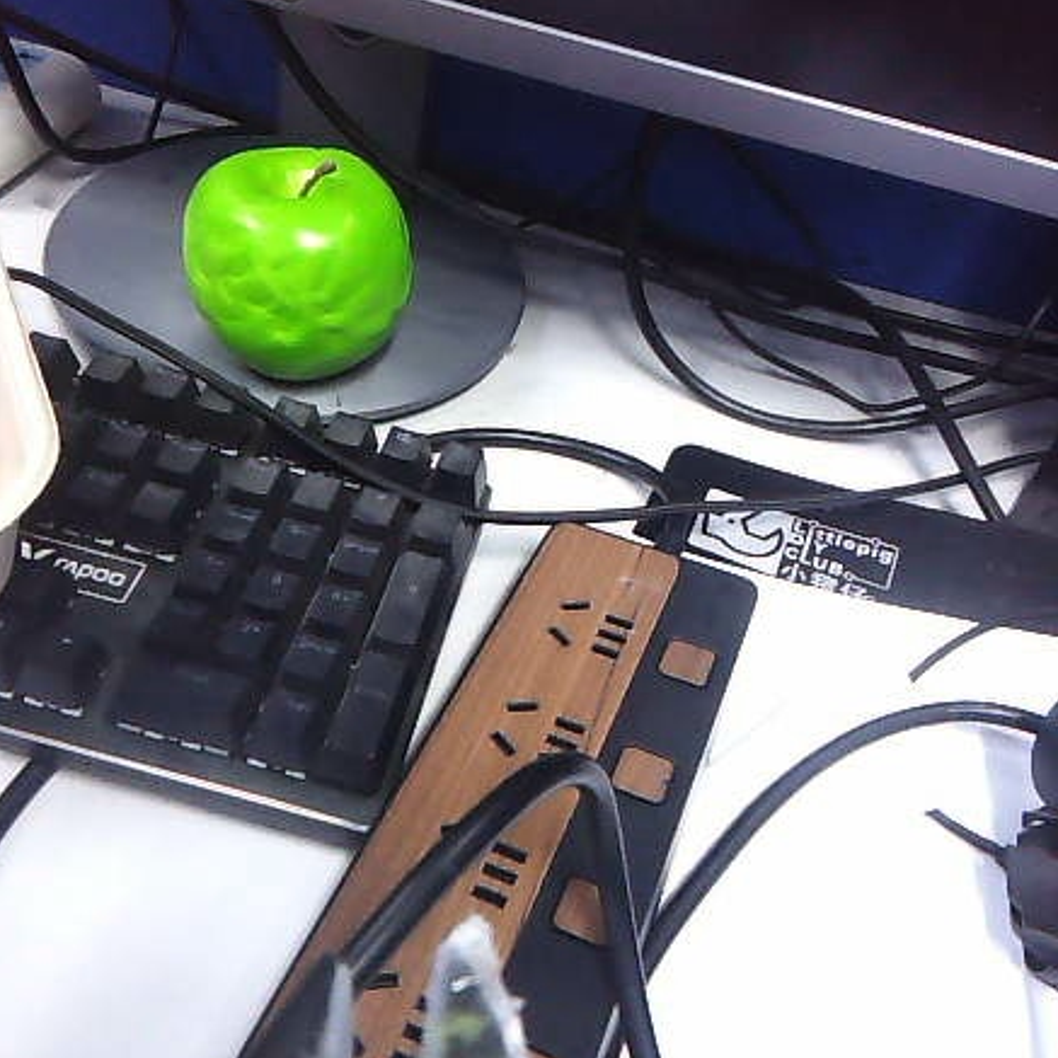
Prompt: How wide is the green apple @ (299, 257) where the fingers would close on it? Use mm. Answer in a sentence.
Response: The breadth of the green apple @ (299, 257) is about 79 millimetres.

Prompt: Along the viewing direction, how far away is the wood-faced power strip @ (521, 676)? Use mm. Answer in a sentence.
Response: The wood-faced power strip @ (521, 676) has a depth from the camera of 312 millimetres.

